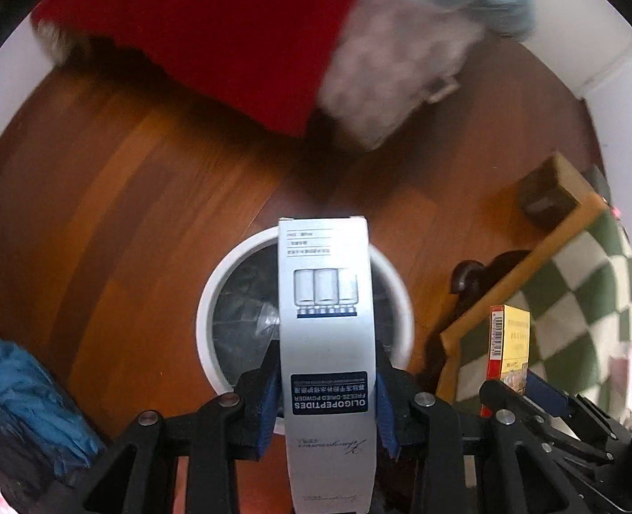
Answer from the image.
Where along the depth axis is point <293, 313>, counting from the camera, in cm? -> 9.7
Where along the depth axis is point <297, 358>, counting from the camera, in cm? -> 9.3
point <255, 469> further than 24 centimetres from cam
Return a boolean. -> True
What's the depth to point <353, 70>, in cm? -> 34.1
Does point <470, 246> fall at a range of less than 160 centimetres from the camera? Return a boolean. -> True
